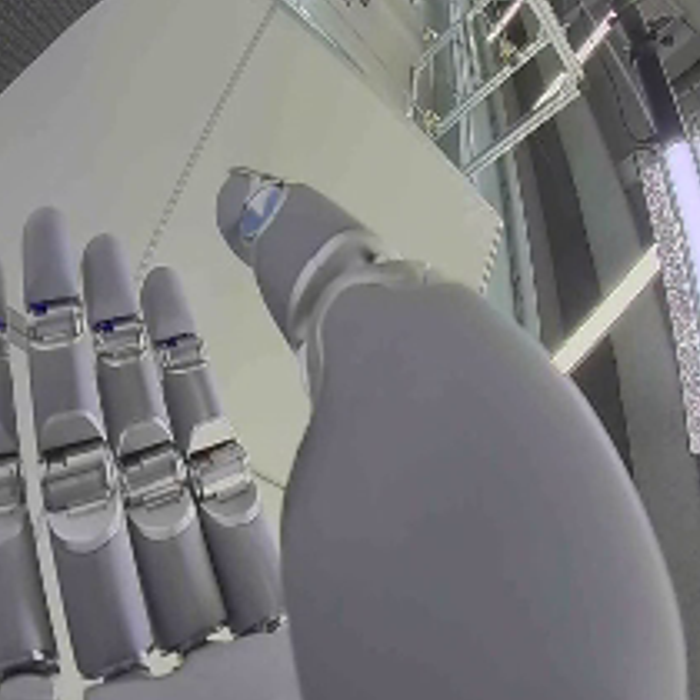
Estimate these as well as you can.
Ranking pixel x=591, y=331 and pixel x=608, y=198 by depth, the farther comes out as pixel x=608, y=198.
Judging by eye, pixel x=685, y=328 is 0.54 metres from the camera.
For pixel x=125, y=105 versus pixel x=601, y=385, closer to the camera is pixel x=125, y=105.
With pixel x=698, y=155 set to zero depth, pixel x=385, y=215 sits at 0.98 metres.
Taking depth into account, pixel x=698, y=155 and pixel x=591, y=331 are 1.31 metres apart.
